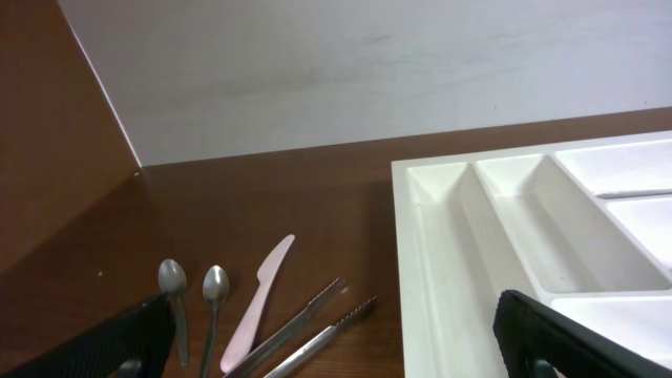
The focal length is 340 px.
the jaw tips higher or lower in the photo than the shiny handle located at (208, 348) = higher
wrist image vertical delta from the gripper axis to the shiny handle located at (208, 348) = down: 18.0 cm
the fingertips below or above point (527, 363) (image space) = above
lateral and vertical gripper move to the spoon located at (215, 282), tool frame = left: 12.1 cm and down: 16.0 cm
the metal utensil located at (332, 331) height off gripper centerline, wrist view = down: 15.7 cm
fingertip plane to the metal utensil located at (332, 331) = 13.1 cm
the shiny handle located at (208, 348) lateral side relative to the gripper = left
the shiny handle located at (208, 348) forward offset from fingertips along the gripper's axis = 13.2 cm
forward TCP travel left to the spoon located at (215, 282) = 19.2 cm
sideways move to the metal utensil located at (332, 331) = left: 0.4 cm
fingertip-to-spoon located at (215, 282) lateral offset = left: 12.1 cm
